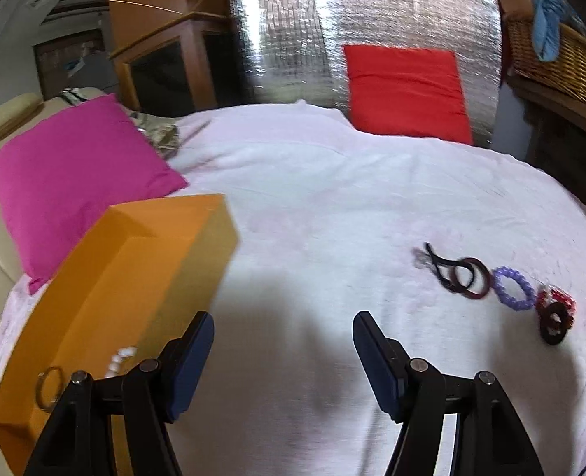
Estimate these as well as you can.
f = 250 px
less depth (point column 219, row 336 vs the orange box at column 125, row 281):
Point column 219, row 336
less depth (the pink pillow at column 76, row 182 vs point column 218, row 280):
Point column 218, row 280
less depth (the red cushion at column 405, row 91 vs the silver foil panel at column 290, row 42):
The red cushion
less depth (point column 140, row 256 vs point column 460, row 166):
Point column 140, row 256
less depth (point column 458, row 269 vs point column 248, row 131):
Point column 458, row 269
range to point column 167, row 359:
7cm
